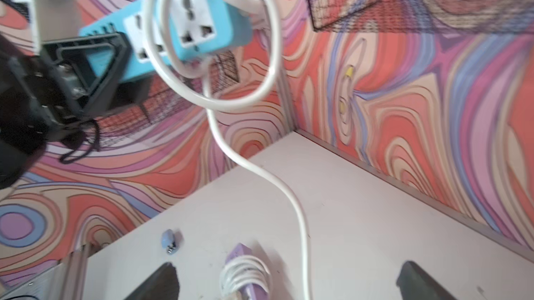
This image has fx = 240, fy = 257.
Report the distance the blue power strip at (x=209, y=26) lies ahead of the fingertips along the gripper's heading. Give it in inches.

Roughly 5.1 inches.

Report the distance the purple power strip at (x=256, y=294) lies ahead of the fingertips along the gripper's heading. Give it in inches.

Roughly 6.8 inches.

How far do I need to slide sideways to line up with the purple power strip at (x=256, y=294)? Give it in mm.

Probably 49 millimetres left.

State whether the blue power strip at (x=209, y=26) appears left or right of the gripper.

For the blue power strip at (x=209, y=26), it's left.

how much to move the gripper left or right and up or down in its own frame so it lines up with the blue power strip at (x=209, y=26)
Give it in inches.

Shift 2.3 inches left and 3.1 inches up.

